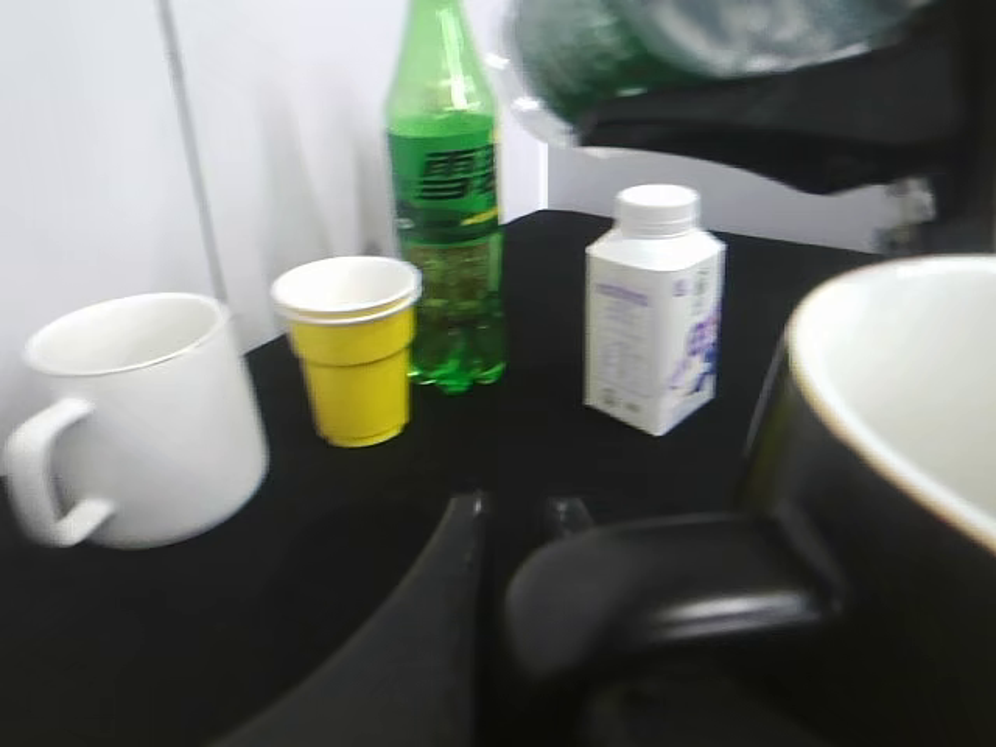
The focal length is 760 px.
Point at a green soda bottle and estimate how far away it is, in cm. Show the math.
Pixel: (442, 203)
Edges: (394, 200), (496, 193)
Size in pixels = √((496 − 394)² + (200 − 193)²) = 102 px
Real size ≈ 5.6 cm
Distance = focal length × real size / size in pixels = 760 × 5.6 / 102 = 41.7 cm
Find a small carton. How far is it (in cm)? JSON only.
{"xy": [654, 319], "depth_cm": 38.3}
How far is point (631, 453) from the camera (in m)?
0.39
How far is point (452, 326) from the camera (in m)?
0.44
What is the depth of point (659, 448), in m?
0.39
